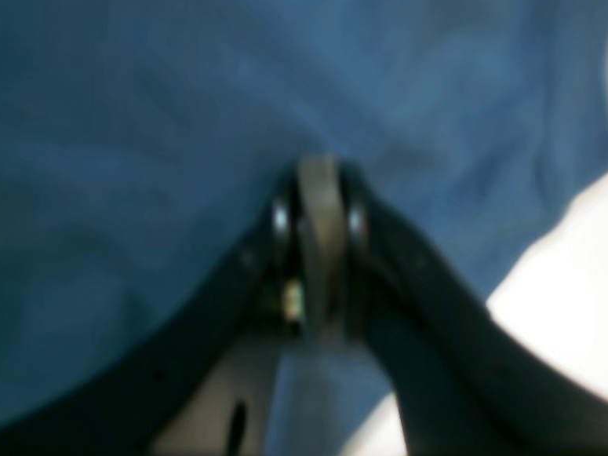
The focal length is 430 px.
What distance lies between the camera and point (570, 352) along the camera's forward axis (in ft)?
0.444

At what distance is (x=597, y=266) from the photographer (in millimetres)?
131

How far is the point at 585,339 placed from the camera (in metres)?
0.135

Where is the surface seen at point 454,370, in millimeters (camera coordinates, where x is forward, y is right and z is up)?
(58, 21, -20)

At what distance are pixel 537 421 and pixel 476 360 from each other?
1.1 cm

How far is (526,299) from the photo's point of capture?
0.128 metres

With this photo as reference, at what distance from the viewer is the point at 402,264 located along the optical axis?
0.251 ft

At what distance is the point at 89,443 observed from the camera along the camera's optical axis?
0.160ft

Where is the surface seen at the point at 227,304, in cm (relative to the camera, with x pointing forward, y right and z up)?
(7.2, -1.2, -1.3)

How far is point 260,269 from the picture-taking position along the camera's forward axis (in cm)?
8.0

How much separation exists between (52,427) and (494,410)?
51 mm

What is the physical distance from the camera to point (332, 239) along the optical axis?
0.094 m

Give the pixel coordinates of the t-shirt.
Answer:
[67,100]
